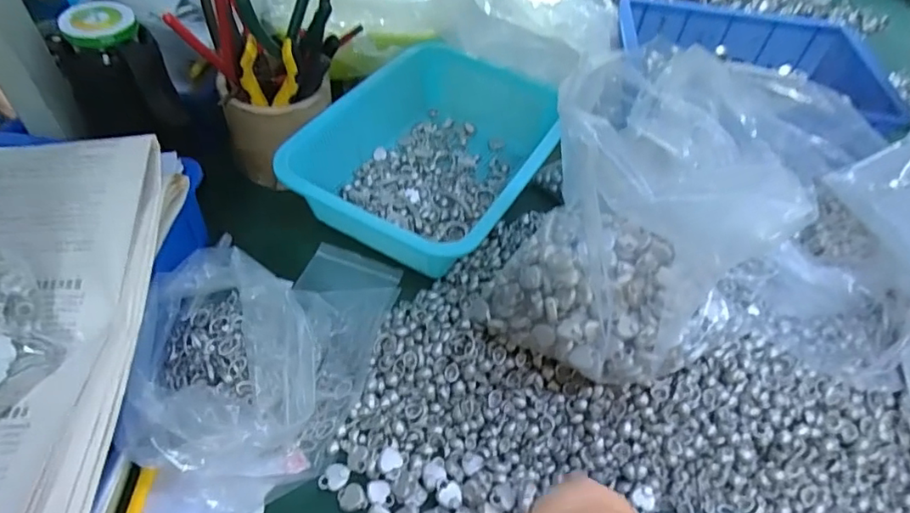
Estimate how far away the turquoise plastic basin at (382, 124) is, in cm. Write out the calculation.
Opposite edges: (486, 62), (346, 234)
True size ~ 21.8 cm
Apparent size = sqrt((486 - 346)**2 + (234 - 62)**2) = 222 px
Focal length ~ 540 px
Depth = focal length * true size / apparent size = 540 * 21.8 / 222 = 53.0 cm
